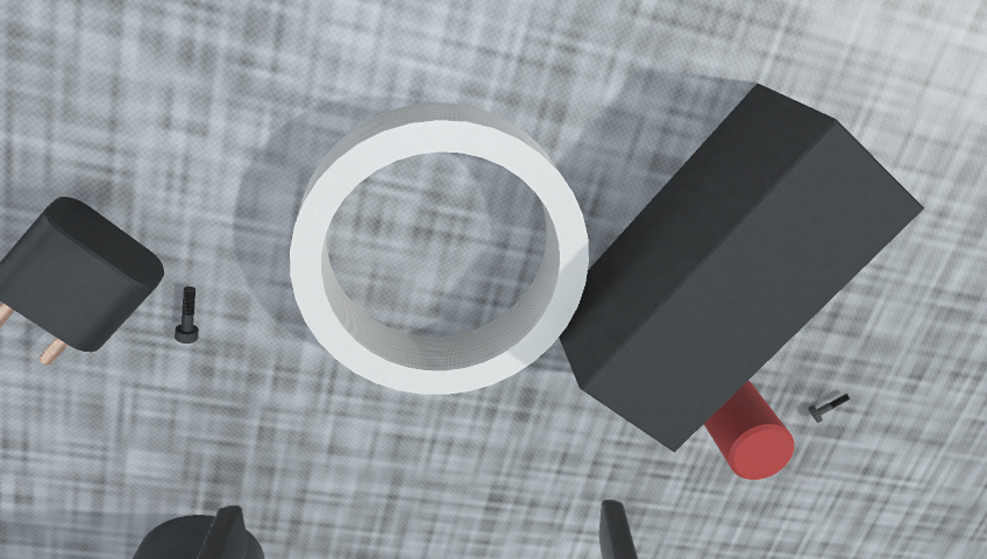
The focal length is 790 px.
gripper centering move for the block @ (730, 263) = 8.4cm to the right, 0.1cm up.
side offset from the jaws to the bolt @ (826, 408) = 15.1cm to the right.
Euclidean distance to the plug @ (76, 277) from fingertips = 15.6cm.
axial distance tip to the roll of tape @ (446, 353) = 12.9cm.
